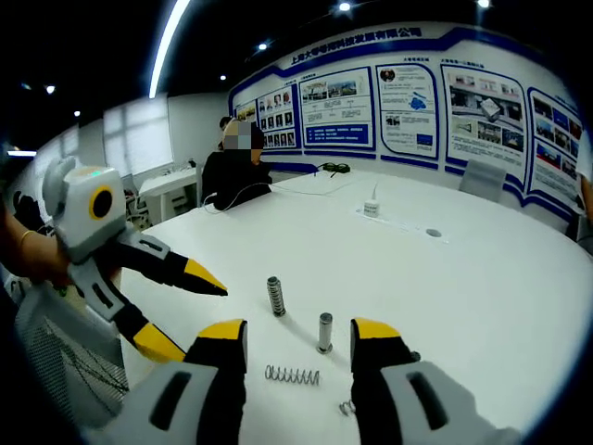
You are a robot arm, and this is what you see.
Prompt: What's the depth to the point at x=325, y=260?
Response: 330 millimetres

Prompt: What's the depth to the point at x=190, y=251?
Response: 384 millimetres

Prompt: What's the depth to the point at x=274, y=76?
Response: 2575 millimetres

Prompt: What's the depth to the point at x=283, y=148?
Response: 3172 millimetres

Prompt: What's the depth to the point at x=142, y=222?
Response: 2849 millimetres

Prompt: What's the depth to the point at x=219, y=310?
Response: 238 millimetres

